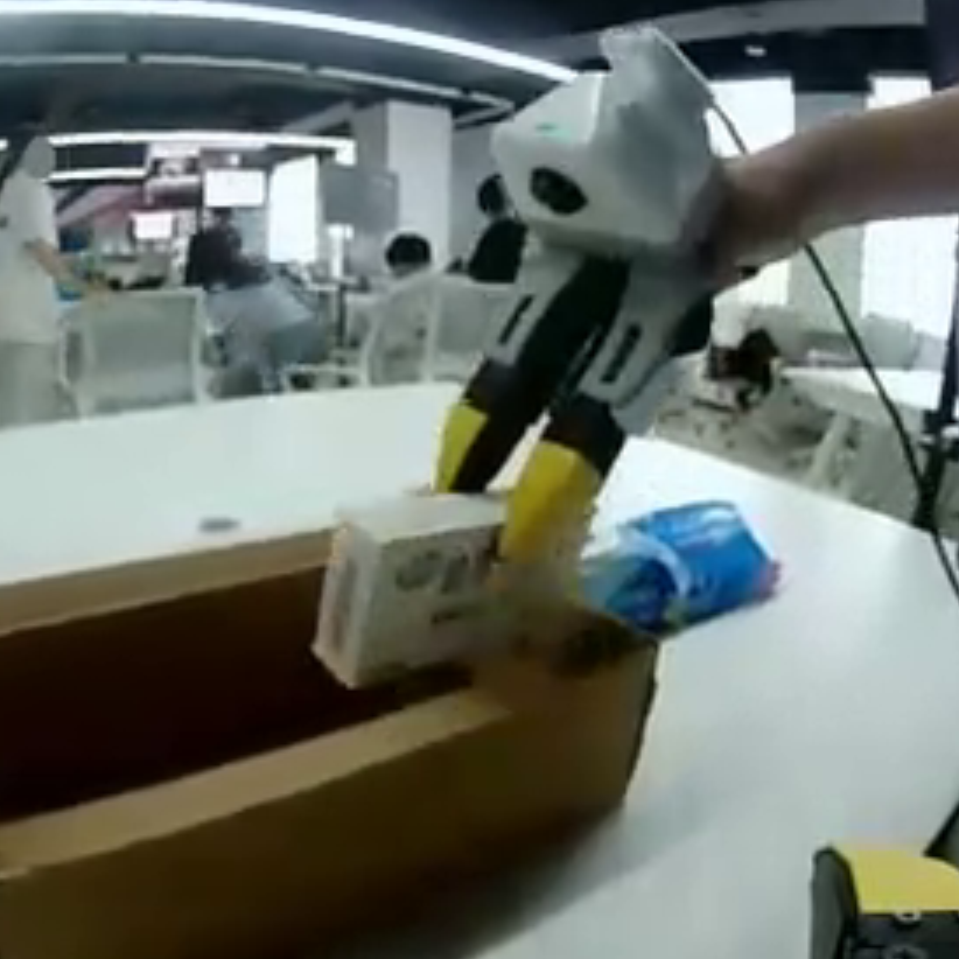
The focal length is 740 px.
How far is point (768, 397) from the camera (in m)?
4.249
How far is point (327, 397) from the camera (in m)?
1.283
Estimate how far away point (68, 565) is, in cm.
59.4
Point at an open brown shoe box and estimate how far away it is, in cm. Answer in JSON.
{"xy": [281, 747], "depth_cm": 38.2}
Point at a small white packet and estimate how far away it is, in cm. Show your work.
Location: (411, 586)
Edge pixels: (406, 672), (412, 493)
Apparent size = √((412 − 406)² + (672 − 493)²) = 179 px
True size ≈ 6.6 cm
Depth = focal length × true size / apparent size = 740 × 6.6 / 179 = 27.3 cm
